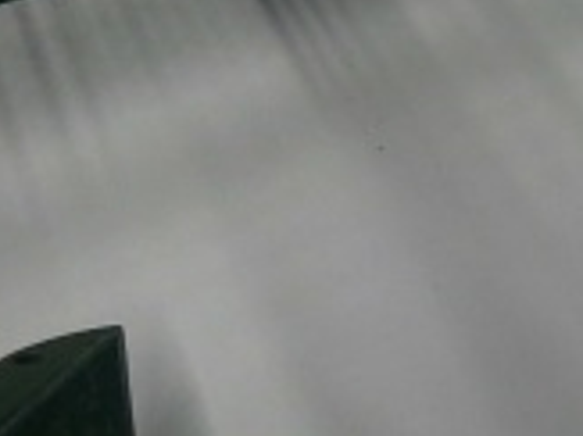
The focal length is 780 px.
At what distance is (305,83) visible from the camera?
0.427 feet

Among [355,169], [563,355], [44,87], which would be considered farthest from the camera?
[44,87]

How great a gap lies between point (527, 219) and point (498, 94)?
23mm

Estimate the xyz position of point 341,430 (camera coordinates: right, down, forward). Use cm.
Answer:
(0.6, 2.7, 9.8)

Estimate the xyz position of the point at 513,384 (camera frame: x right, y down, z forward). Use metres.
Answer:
(0.028, 0.021, 0.096)

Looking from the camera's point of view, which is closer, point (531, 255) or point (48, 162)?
point (531, 255)

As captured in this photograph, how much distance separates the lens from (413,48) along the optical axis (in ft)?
0.43

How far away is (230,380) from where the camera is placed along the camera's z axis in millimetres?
105

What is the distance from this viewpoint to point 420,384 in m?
0.10

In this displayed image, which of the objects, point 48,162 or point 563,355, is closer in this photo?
point 563,355

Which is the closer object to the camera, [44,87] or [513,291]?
[513,291]

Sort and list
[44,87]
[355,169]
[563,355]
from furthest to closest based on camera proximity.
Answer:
[44,87] > [355,169] > [563,355]

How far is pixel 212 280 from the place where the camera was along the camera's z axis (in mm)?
113

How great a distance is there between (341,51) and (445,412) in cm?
6.5

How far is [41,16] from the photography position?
148mm

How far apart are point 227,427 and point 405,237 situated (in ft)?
0.12

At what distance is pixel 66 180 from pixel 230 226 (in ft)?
0.09

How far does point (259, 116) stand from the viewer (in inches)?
5.04

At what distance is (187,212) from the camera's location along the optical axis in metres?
0.12

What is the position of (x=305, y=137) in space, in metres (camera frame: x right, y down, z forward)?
(0.003, -0.012, 0.124)

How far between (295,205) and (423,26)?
1.58 inches

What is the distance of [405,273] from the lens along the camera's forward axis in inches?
4.21
